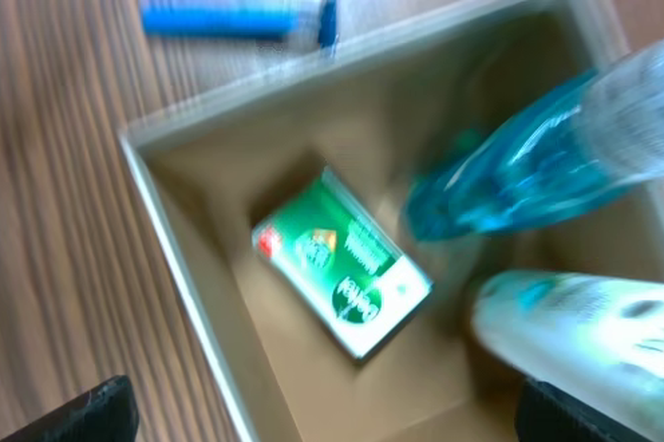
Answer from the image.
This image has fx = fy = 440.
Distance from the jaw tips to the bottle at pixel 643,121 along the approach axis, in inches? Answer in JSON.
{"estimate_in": 1.2}
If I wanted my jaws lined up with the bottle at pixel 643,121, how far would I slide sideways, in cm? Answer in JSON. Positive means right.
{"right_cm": 7.1}
